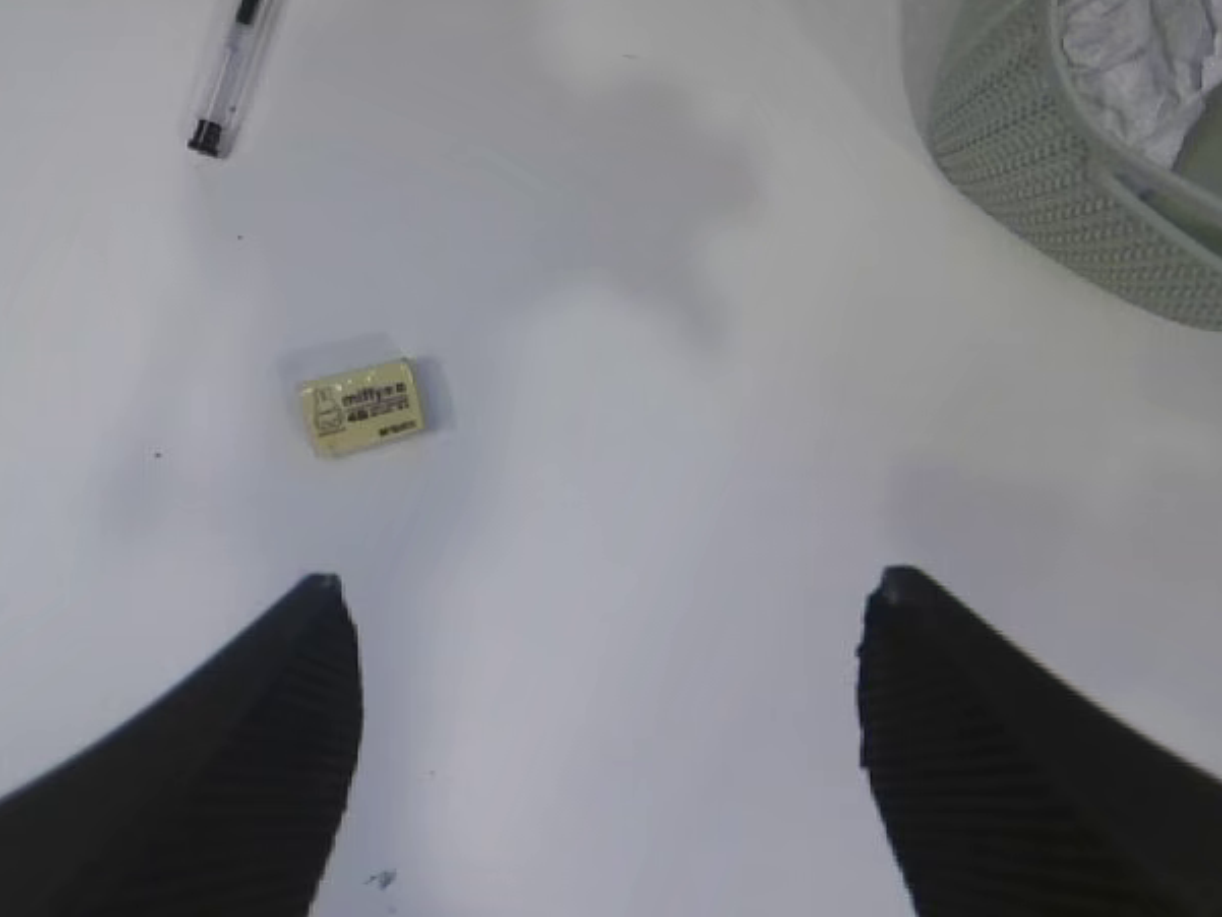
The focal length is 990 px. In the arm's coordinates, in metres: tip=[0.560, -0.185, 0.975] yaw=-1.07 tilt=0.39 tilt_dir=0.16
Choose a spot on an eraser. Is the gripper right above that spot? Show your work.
Eraser: at (362, 405)
Spot straight below the gripper: (512, 441)
Error right in the image ≈ -0.043 m
Error up in the image ≈ 0.012 m
Image right, in the arm's axes = (cos(yaw), sin(yaw)) = (cos(-1.07), sin(-1.07)) = (0.480, -0.877)
Image up, in the arm's axes = (-sin(yaw), cos(yaw)) = (0.877, 0.480)
Move = error right × image right + error up × image up = -0.043 × (0.480, -0.877) + 0.012 × (0.877, 0.480) = (-0.010, 0.043) m
New position = tip + move = (0.560, -0.185) + (-0.010, 0.043) = (0.550, -0.142) m
Length of the move = √((-0.010)² + 0.043²) = 0.044 m
Lined up (within 0.02 m)? 0.044 ≥ 0.02, so no
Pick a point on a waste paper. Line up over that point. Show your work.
Waste paper: at (1141, 25)
Spot straight below the gripper: (512, 441)
Error right in the image ≈ 0.183 m
Error up in the image ≈ 0.121 m
Image right, in the arm's axes = (cos(yaw), sin(yaw)) = (cos(-1.07), sin(-1.07)) = (0.480, -0.877)
Image up, in the arm's axes = (-sin(yaw), cos(yaw)) = (0.877, 0.480)
Move = error right × image right + error up × image up = 0.183 × (0.480, -0.877) + 0.121 × (0.877, 0.480) = (0.194, -0.102) m
New position = tip + move = (0.560, -0.185) + (0.194, -0.102) = (0.754, -0.287) m
Length of the move = √(0.194² + (-0.102)²) = 0.219 m
Already lined up (within 0.02 m)? 0.219 ≥ 0.02, so no
